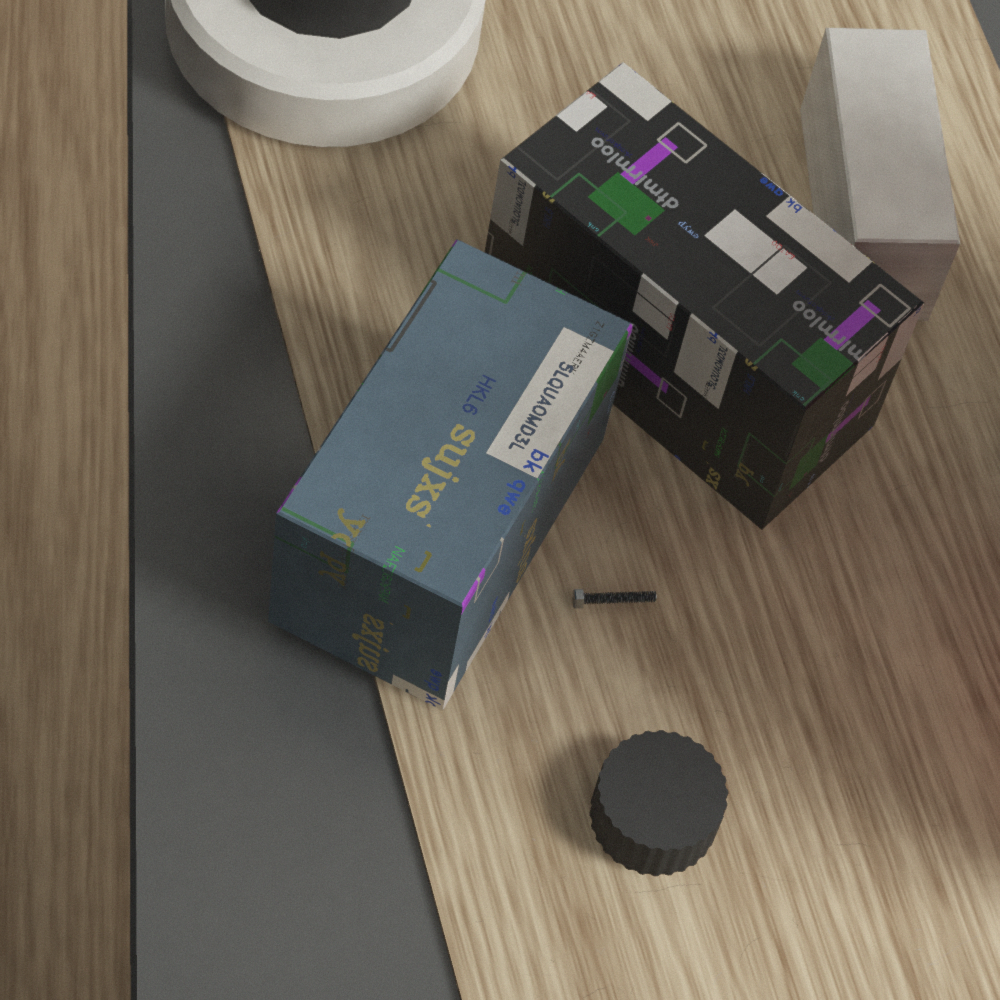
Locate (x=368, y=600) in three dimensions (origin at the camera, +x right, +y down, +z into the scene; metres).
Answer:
(-0.041, 0.031, 0.893)

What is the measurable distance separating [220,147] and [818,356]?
0.246 meters

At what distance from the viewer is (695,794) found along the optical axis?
0.900 metres

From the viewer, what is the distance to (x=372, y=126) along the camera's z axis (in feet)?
3.368

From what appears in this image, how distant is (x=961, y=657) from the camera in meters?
0.958

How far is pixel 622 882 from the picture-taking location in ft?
2.970

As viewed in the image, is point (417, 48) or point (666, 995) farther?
point (417, 48)

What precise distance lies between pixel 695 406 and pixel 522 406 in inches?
3.01

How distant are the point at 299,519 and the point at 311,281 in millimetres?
154

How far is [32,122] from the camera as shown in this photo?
6.042ft

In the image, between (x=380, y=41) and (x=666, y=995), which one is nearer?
(x=666, y=995)

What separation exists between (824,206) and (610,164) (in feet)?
0.362

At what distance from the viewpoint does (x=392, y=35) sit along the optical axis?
40.17 inches

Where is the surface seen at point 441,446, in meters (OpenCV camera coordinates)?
(-0.018, -0.017, 0.894)

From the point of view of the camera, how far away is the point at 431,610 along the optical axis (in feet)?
2.881

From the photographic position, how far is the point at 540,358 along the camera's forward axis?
91.4 centimetres

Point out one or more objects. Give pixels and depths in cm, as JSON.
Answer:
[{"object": "box", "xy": [445, 473], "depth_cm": 88.9}, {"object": "bolt", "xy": [611, 597], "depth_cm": 95.1}]
